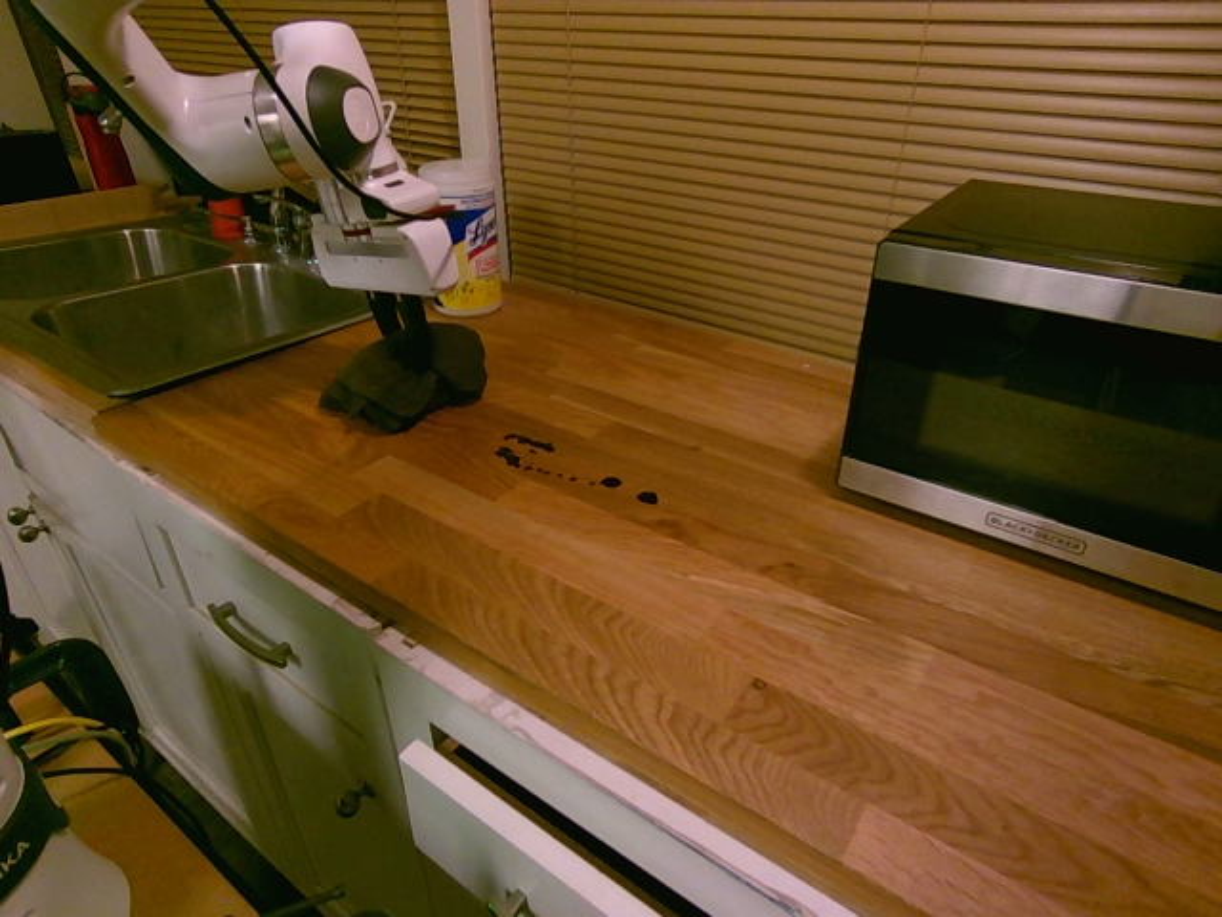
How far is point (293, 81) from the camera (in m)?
0.611
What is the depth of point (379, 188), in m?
0.726
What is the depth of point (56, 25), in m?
0.502
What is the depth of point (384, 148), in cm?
73.9
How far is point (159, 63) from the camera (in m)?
0.590
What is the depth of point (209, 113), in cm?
62.0
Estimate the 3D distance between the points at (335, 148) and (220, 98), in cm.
9.6
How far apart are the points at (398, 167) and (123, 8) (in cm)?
29.1
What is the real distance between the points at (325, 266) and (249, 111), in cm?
24.2
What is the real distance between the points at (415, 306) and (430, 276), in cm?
8.2
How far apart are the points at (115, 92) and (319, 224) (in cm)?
25.8
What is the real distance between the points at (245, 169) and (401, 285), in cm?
17.8
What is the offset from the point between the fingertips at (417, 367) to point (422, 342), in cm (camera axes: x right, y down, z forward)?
1.4, -2.4, -2.8
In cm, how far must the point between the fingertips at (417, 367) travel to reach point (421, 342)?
4.0
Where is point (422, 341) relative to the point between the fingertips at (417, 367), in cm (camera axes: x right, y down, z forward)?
1.4, -2.6, -2.9
